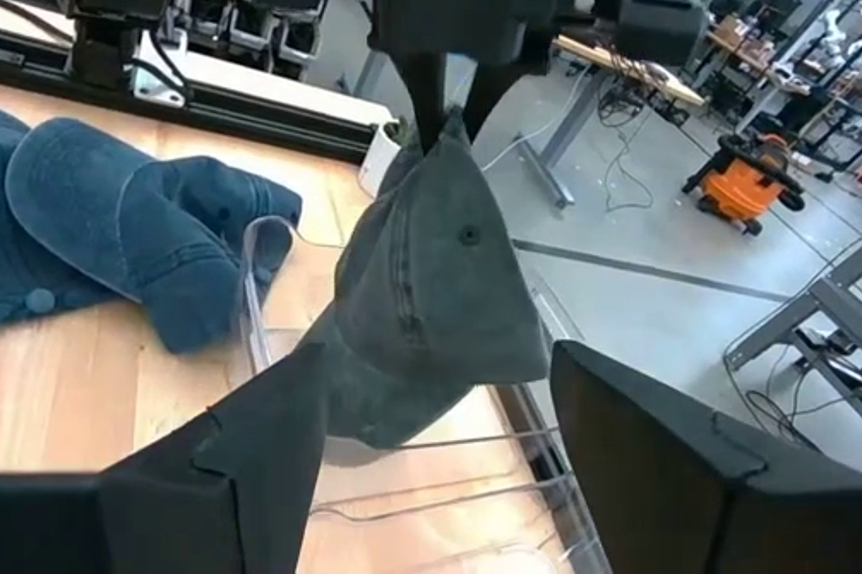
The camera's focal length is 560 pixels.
### In this image, is the hanging hat at 431,283 less than 100 millimetres from the tips of the fingers? Return a boolean.
false

